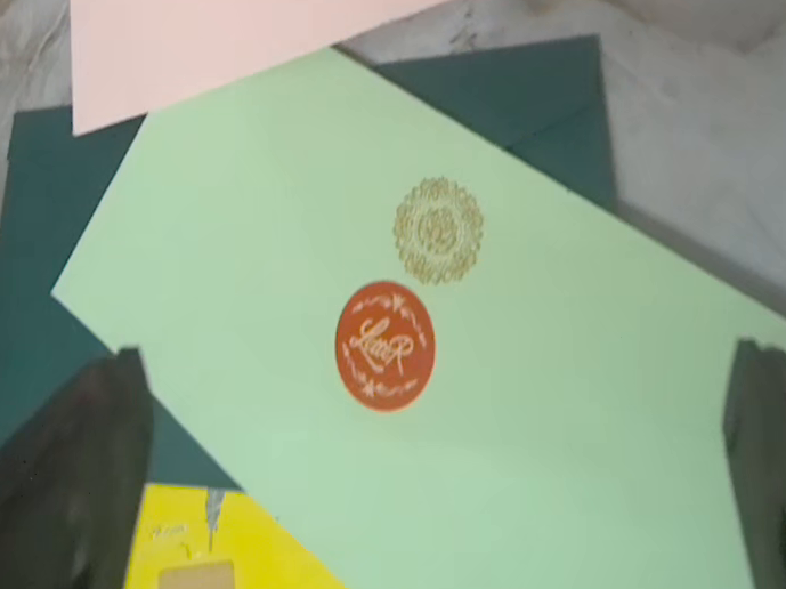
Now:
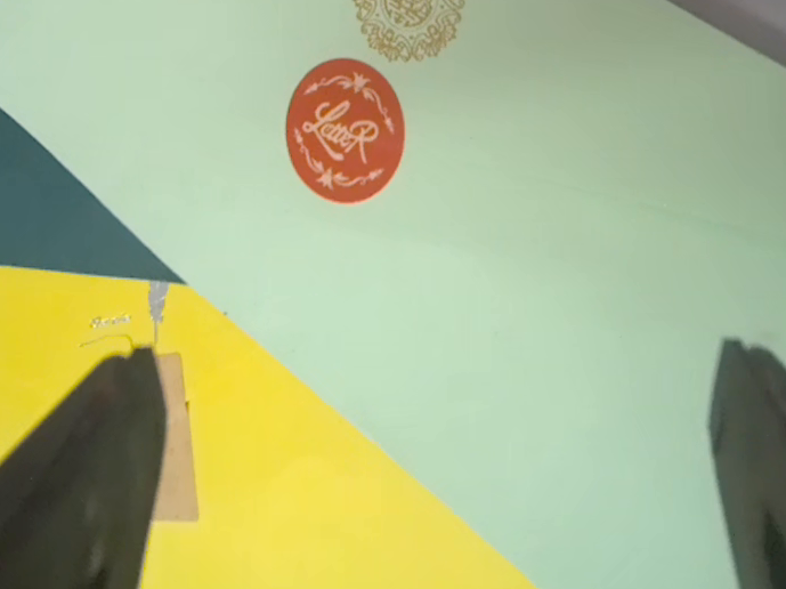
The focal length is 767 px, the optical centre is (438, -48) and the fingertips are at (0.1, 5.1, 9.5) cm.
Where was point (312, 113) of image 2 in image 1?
[357, 329]
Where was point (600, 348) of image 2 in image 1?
[602, 545]
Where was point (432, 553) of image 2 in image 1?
out of view
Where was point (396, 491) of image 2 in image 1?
out of view
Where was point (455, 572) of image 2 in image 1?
out of view
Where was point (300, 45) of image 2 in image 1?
[348, 269]
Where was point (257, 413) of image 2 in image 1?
out of view
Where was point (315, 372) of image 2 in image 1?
[356, 575]
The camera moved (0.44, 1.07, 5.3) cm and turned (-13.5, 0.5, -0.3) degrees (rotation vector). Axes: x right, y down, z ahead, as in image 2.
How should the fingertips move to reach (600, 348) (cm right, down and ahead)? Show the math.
In image 1: (602, 545)
Lens distortion: small, but non-square pixels can throw off triangulation
Estimated depth ≈ 16.2 cm
Right of the camera ≈ 3.4 cm
Down from the camera ≈ 7.8 cm
Offset = (right, down, depth) - fingertips = (3.4, 7.8, 16.2) - (0.1, 5.1, 9.5) = (3.3, 2.7, 6.7) cm
Between the fingers? no
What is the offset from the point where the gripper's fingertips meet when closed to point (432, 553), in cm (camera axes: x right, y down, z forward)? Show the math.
In image 1: out of view, so can't triangulate
Estimated depth ≈ 16.7 cm
Right of the camera ≈ -0.1 cm
Down from the camera ≈ 12.2 cm
Offset = (right, down, depth) - fingertips = (-0.1, 12.2, 16.7) - (0.1, 5.1, 9.5) = (-0.2, 7.1, 7.2) cm
Between the fingers? no
